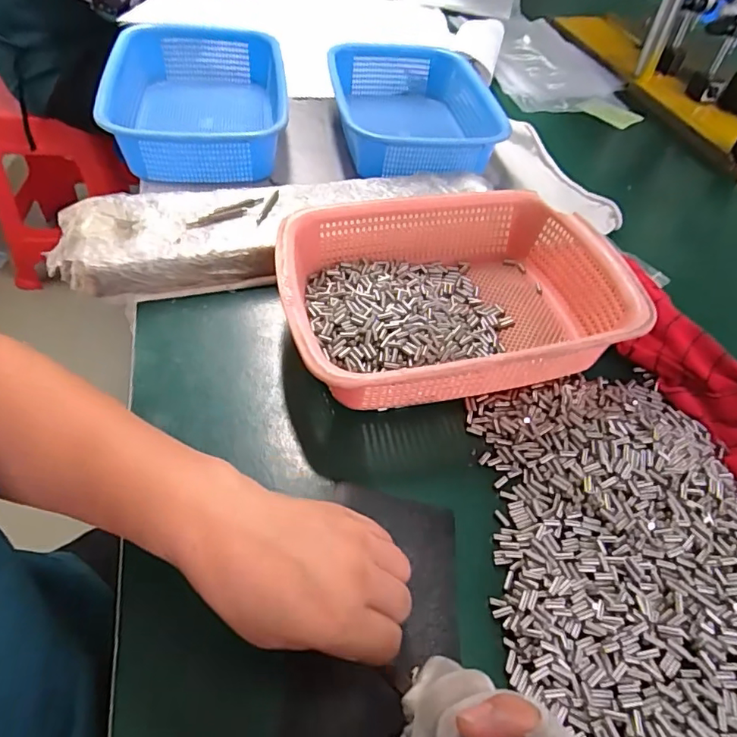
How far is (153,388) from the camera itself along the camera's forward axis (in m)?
0.42

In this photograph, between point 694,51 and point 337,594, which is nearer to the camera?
point 337,594

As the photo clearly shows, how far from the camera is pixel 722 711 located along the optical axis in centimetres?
30.4

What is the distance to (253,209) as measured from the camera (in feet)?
1.72

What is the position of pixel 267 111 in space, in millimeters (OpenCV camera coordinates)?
(-150, -381, 759)

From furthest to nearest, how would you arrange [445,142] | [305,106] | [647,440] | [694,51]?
[694,51] > [305,106] > [445,142] > [647,440]

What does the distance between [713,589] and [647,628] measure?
2.24 inches

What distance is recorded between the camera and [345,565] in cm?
26.9

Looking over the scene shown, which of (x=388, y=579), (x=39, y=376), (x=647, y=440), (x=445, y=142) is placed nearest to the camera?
(x=388, y=579)

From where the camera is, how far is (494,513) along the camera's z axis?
0.38m

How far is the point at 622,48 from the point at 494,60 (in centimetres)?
29.4

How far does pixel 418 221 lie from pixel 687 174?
51.6 centimetres

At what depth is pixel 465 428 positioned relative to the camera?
16.72 inches

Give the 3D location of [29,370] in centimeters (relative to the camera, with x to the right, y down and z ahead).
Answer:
(-21.1, 0.1, 32.0)

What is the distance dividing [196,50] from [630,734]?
85.9cm

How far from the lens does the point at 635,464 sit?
394mm

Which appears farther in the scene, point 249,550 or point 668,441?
point 668,441

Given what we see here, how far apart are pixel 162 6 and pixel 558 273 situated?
95.7 centimetres

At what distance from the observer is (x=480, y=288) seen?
1.737ft

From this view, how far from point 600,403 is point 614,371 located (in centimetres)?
8.7

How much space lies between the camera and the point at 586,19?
41.53 inches

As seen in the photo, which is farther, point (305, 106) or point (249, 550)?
point (305, 106)

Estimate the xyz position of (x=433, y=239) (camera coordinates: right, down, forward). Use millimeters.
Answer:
(68, -135, 534)
